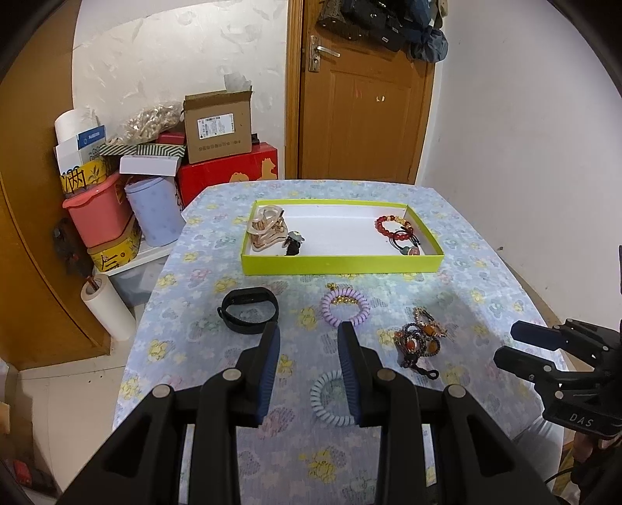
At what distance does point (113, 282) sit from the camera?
0.704 m

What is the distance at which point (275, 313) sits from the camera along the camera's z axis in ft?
0.814

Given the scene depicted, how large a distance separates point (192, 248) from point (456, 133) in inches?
59.62

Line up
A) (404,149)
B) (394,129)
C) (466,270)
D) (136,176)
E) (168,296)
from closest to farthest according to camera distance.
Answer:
(168,296) < (466,270) < (136,176) < (394,129) < (404,149)

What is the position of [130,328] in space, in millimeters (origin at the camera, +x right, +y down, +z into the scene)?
(-698, 242, 730)

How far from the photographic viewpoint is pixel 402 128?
114.1 cm

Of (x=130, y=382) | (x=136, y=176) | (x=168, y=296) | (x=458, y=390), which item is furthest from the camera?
(x=136, y=176)

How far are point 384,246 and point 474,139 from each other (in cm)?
124.4

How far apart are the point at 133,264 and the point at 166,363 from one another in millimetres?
705

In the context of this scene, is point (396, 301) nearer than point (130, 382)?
No

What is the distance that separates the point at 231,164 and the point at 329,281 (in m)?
0.711

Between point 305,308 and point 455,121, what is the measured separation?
1503mm

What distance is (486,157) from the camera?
94.3 cm

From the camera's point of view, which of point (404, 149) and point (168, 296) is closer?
point (168, 296)

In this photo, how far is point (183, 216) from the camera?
0.517m

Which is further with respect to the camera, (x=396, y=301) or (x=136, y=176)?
(x=136, y=176)

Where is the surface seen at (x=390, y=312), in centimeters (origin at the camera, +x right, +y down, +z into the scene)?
(9.6, 5.3, 26.5)

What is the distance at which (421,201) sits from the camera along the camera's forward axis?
1.656 feet

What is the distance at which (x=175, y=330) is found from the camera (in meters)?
0.232

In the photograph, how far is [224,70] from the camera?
671 millimetres

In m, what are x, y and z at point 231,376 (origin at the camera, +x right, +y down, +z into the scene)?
(-0.028, 0.040, 0.077)

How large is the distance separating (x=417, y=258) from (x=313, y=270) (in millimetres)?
141

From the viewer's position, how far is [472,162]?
1049mm
